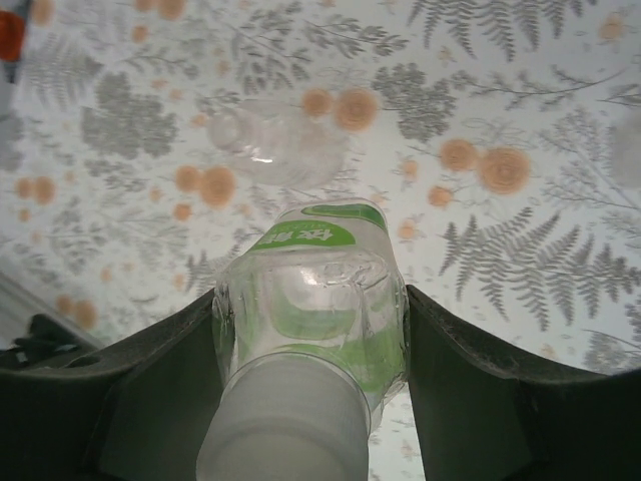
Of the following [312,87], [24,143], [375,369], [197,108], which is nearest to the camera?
[375,369]

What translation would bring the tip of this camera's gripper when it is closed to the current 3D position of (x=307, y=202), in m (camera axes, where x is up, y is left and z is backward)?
(0.056, 0.013, -0.252)

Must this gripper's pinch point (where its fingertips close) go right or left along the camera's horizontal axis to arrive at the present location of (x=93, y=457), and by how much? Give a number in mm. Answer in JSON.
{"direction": "left", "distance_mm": 34}

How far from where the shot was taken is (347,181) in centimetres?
38.7

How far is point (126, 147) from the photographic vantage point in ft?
1.585

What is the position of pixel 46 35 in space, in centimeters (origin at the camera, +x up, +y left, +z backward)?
(27.2, 37.0, -52.3)

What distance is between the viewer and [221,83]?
43.1cm

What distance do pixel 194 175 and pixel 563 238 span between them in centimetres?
37.5

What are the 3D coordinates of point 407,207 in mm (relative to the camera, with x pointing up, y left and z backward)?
(29, -79, -368)

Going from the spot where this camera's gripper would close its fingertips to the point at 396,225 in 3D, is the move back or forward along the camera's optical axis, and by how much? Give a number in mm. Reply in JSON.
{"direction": "forward", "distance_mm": 222}

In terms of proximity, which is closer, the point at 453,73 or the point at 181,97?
the point at 453,73

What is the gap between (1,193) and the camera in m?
0.570

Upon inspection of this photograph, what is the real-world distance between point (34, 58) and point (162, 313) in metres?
0.395

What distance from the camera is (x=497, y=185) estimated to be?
0.340m

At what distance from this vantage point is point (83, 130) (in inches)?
19.98

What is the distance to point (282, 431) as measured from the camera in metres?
0.081

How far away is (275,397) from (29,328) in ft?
1.989

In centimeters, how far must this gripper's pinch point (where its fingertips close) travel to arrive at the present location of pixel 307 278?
3.5

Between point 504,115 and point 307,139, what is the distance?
0.182 m

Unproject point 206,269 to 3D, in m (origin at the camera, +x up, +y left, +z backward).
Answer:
(-0.034, 0.132, -0.449)

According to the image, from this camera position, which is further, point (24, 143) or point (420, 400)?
point (24, 143)

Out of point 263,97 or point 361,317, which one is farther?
point 263,97

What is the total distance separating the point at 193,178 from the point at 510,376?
1.426 feet

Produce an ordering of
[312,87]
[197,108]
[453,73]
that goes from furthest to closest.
[197,108] > [312,87] > [453,73]

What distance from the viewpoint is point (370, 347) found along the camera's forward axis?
116 millimetres

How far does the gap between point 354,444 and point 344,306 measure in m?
0.039

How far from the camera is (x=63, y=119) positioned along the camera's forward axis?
51.9 centimetres
